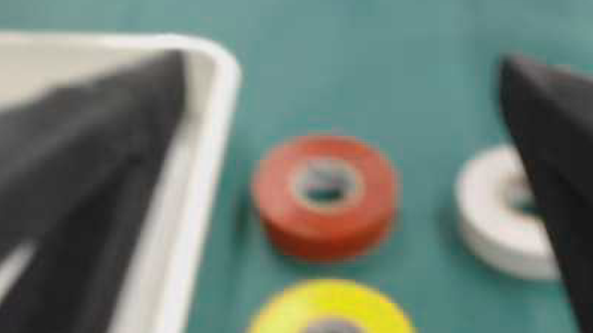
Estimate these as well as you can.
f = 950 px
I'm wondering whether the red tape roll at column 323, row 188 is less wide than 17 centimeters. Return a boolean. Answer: True
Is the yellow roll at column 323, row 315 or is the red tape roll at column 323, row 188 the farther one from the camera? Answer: The red tape roll
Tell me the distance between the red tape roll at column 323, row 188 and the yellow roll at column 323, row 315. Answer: 0.095 meters
